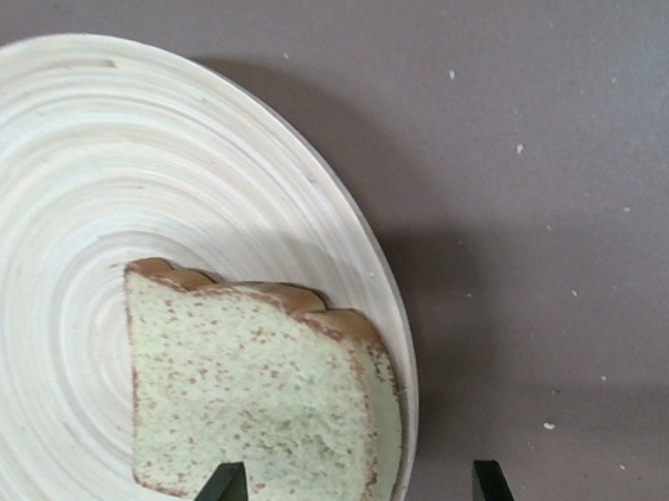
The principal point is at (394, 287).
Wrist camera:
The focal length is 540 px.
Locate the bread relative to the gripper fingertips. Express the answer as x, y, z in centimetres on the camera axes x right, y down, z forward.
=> (-4.9, -2.0, 7.4)
